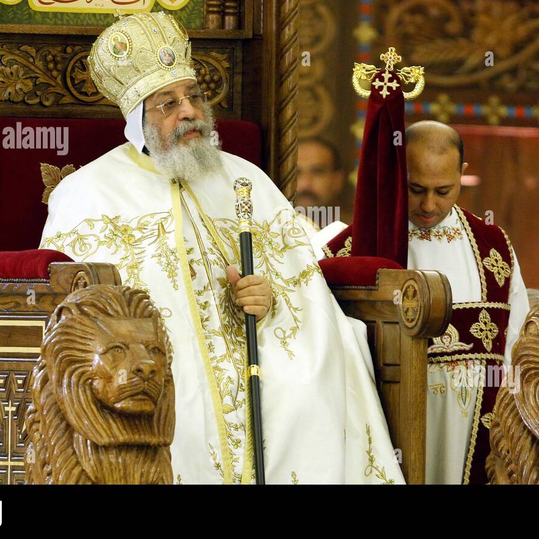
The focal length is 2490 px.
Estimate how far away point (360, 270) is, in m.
8.937
